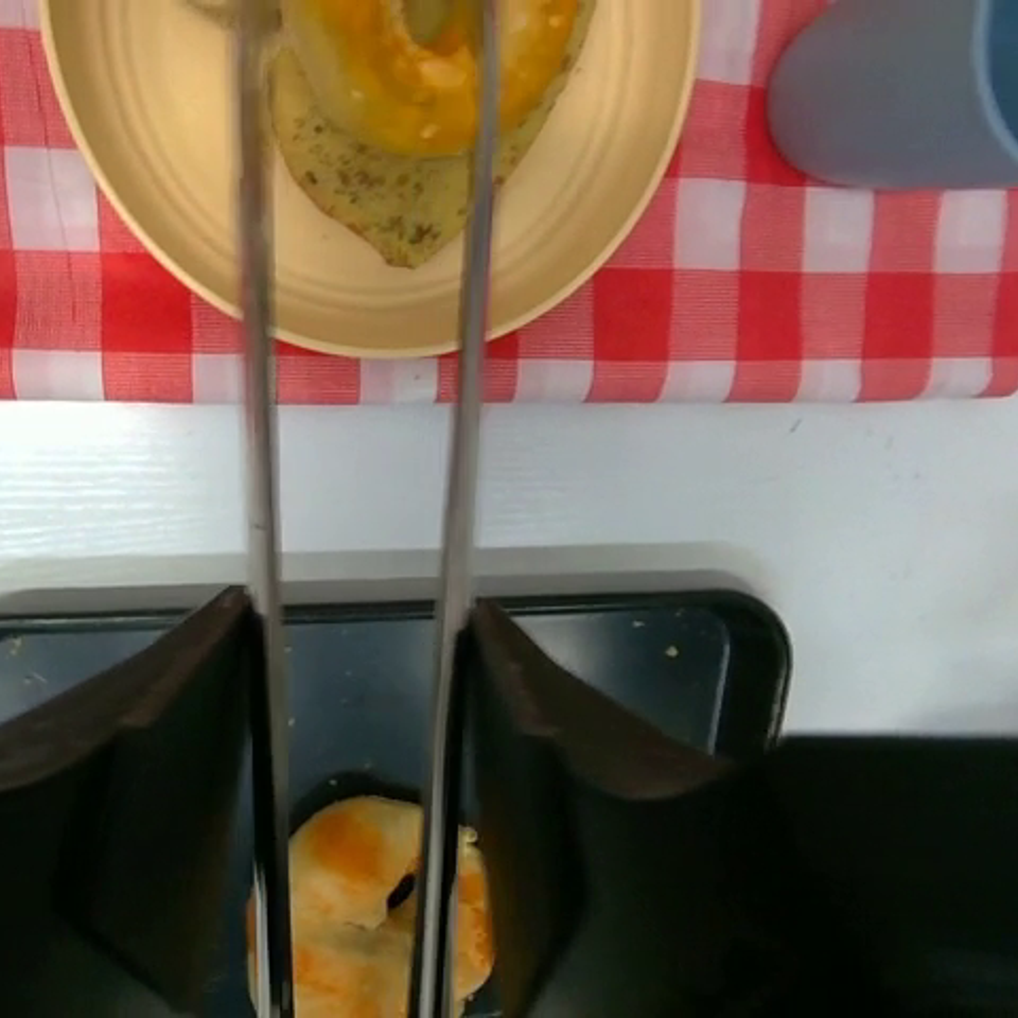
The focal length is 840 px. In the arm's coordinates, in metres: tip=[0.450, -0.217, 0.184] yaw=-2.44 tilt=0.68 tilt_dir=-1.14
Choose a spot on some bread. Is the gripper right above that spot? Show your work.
Bread: pixel (355, 849)
Going straight down, the gripper lands at: (281, 464)
Offset right in the image ≈ 0.024 m
Offset up in the image ≈ -0.150 m
Image right, in the arm's axes = (cos(yaw), sin(yaw)) = (cos(-2.44), sin(-2.44)) = (-0.764, -0.645)
Image up, in the arm's axes = (-sin(yaw), cos(yaw)) = (0.645, -0.764)
Move = offset right × image right + offset up × image up = 0.024 × (-0.764, -0.645) + (-0.150) × (0.645, -0.764) = (-0.115, 0.099) m
Goal = tip + move = (0.450, -0.217) + (-0.115, 0.099) = (0.335, -0.118) m
Length of the move = √((-0.115)² + 0.099²) = 0.152 m
Lined up (within 0.02 m)? 0.152 ≥ 0.02, so no
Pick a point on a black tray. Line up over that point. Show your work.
Black tray: pixel (698, 662)
Going straight down, the gripper lands at: (281, 464)
Offset right in the image ≈ 0.178 m
Offset up in the image ≈ -0.091 m
Image right, in the arm's axes = (cos(yaw), sin(yaw)) = (cos(-2.44), sin(-2.44)) = (-0.764, -0.645)
Image up, in the arm's axes = (-sin(yaw), cos(yaw)) = (0.645, -0.764)
Move = offset right × image right + offset up × image up = 0.178 × (-0.764, -0.645) + (-0.091) × (0.645, -0.764) = (-0.195, -0.045) m
Goal = tip + move = (0.450, -0.217) + (-0.195, -0.045) = (0.255, -0.262) m
Length of the move = √((-0.195)² + (-0.045)²) = 0.200 m
Already lined up (within 0.02 m)? 0.200 ≥ 0.02, so no
